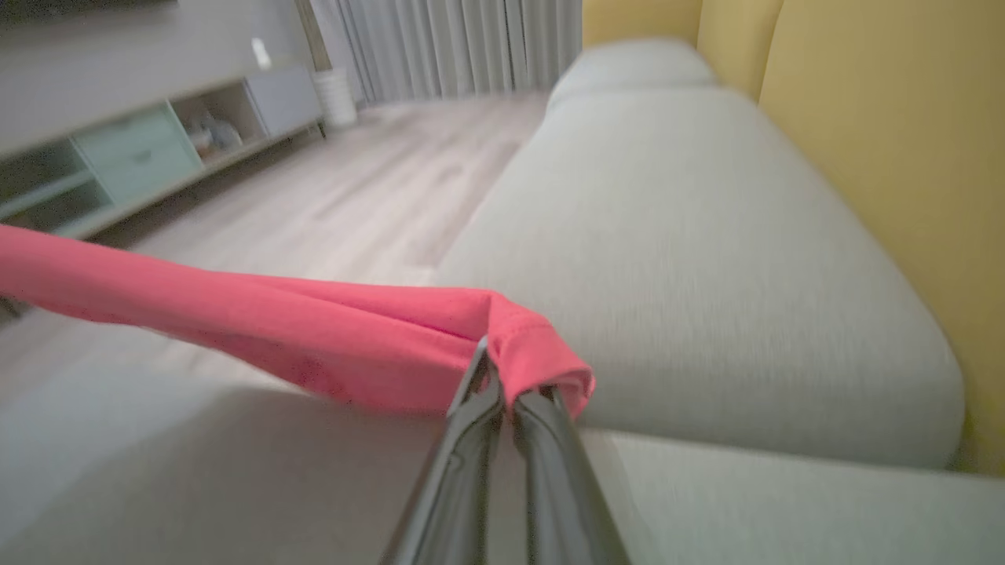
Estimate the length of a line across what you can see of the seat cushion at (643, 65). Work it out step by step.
Real size ≈ 52.6 cm
Opposite edges: (562, 77), (702, 58)
Size in the image = sqrt((702 - 562)^2 + (77 - 58)^2) = 141 px
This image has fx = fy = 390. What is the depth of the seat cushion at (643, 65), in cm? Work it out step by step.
Depth = focal length * real size / size in the image = 390 * 52.6 / 141 = 145.5 cm
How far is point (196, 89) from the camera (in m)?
1.82
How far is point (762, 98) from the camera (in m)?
1.01
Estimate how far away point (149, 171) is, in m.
1.64
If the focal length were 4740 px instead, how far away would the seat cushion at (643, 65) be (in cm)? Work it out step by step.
Depth = focal length * real size / size in the image = 4740 * 52.6 / 141 = 1768.3 cm
